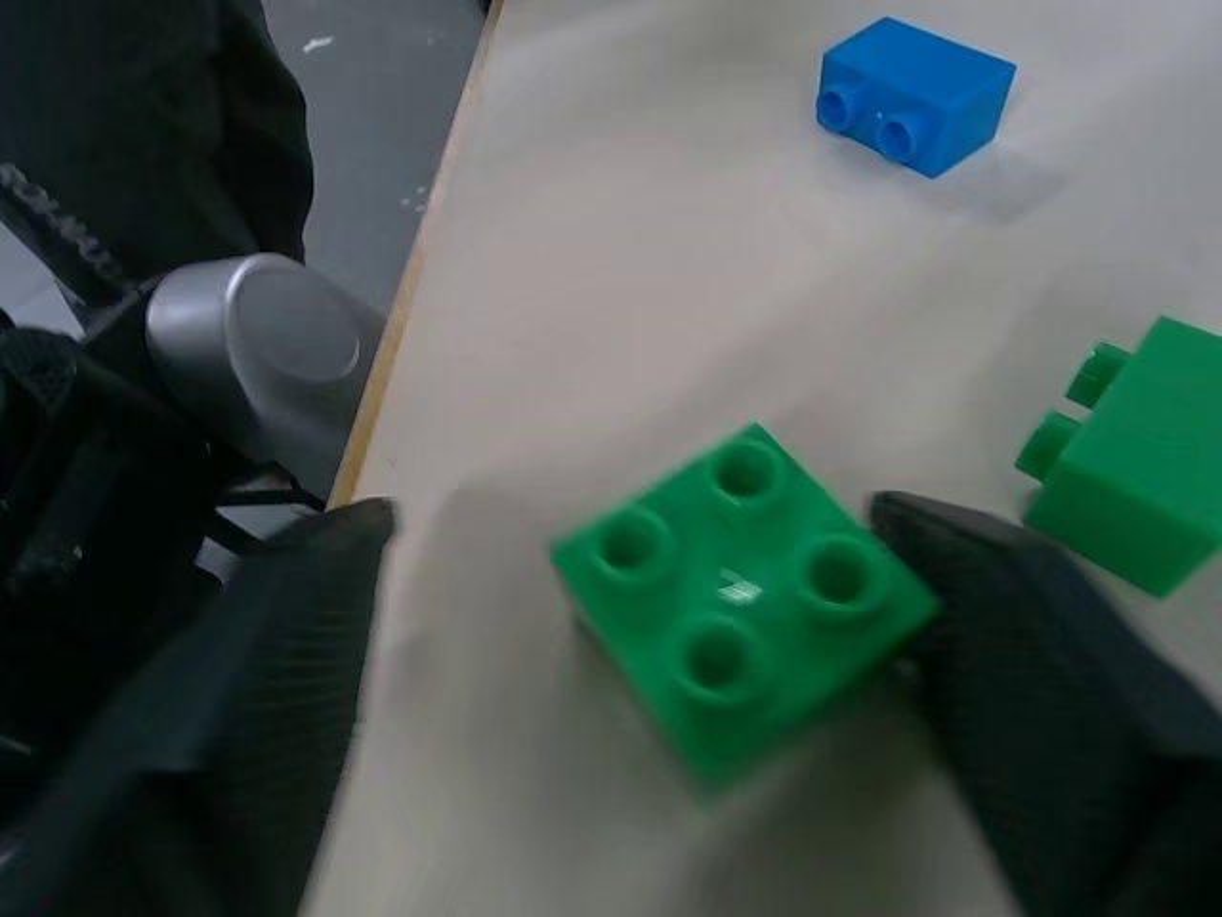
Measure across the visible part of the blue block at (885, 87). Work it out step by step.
Physical span ≈ 3.5 cm
Edges: (823, 64), (995, 129)
Span in pixels = √((995 - 823)² + (129 - 64)²) = 184 px
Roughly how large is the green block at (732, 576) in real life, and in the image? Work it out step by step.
Physical span ≈ 3.0 cm
Edges: (663, 481), (826, 703)
Span in pixels = √((826 - 663)² + (703 - 481)²) = 275 px
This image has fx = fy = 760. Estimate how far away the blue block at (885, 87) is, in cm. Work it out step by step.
Distance from the camera = focal length × physical span / span in pixels = 760 × 3.5 / 184 = 14.5 cm
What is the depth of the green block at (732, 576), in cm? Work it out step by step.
Distance from the camera = focal length × physical span / span in pixels = 760 × 3.0 / 275 = 8.3 cm
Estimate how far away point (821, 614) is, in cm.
7.7
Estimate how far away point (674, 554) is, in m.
0.084
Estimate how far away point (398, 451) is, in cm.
11.8
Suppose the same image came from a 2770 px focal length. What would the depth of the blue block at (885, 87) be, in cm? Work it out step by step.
Distance from the camera = focal length × physical span / span in pixels = 2770 × 3.5 / 184 = 52.7 cm
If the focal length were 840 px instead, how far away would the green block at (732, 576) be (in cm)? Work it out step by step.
Distance from the camera = focal length × physical span / span in pixels = 840 × 3.0 / 275 = 9.2 cm
